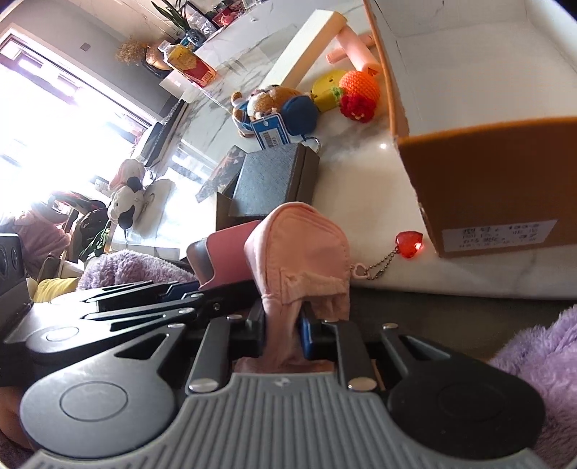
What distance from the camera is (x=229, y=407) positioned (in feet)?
0.162

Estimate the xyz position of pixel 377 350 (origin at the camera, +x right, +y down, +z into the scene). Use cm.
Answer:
(2.9, 3.5, 8.1)

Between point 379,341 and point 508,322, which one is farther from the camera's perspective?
point 508,322

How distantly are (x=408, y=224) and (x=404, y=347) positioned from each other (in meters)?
0.126

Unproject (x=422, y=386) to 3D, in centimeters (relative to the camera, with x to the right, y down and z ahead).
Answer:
(3.2, 3.4, 5.3)

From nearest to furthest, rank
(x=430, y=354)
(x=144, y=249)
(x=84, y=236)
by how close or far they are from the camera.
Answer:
(x=430, y=354) < (x=144, y=249) < (x=84, y=236)

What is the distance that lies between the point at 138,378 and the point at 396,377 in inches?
2.73

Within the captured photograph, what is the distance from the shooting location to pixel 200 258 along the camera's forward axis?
0.166 m

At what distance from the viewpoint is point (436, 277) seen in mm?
151

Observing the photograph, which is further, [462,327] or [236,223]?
[236,223]

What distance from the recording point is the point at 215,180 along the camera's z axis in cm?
30.8

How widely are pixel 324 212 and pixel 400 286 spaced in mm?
94

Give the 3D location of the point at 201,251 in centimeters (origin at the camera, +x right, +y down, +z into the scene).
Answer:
(-5.5, 0.4, 16.3)

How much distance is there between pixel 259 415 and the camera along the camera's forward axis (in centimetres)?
4.8

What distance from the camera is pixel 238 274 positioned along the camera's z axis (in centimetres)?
14.8

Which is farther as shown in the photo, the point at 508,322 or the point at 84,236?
the point at 84,236

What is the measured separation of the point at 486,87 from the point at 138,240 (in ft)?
1.876

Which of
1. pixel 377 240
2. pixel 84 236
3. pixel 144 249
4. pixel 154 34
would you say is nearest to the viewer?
pixel 377 240

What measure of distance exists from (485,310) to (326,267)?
0.344 feet

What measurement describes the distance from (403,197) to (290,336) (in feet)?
0.443

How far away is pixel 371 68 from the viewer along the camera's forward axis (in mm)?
230

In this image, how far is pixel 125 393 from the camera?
4.9 cm

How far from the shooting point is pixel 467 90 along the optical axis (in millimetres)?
169
